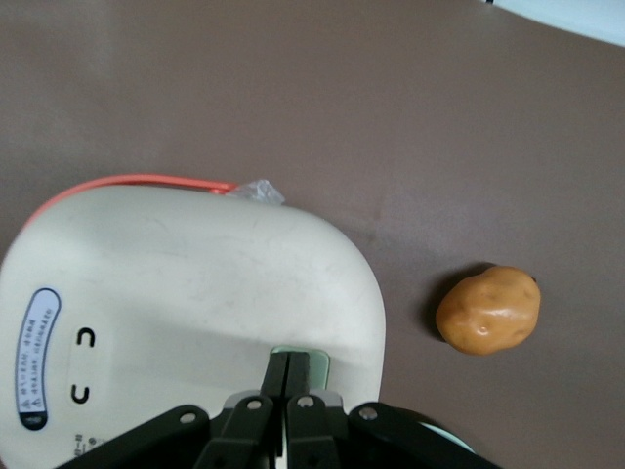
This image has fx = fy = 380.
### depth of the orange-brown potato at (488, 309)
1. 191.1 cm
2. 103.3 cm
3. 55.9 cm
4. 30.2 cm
4

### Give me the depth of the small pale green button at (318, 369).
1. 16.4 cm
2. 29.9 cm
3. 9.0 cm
1

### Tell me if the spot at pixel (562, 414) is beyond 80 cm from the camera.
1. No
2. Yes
1

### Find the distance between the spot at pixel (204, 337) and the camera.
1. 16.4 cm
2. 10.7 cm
1

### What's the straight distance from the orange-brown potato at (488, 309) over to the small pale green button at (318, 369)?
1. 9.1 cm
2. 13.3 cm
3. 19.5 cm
3

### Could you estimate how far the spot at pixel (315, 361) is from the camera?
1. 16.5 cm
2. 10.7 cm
1

